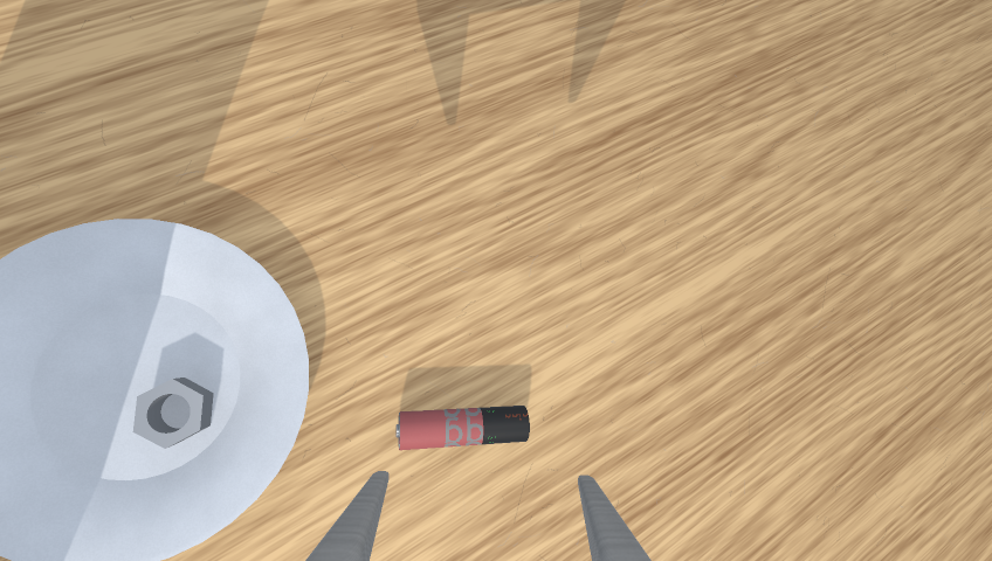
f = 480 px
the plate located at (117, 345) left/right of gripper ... left
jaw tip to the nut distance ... 16 cm
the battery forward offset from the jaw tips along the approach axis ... 8 cm
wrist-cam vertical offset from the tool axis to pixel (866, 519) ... down: 14 cm
